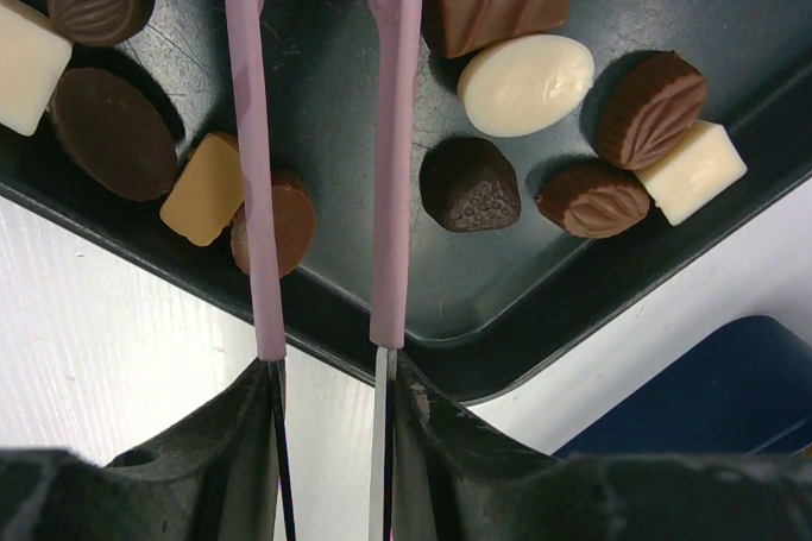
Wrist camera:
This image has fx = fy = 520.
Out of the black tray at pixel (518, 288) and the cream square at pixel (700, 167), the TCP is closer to the black tray.
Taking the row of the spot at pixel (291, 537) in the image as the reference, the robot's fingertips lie above it.
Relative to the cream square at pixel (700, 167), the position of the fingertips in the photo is lower.
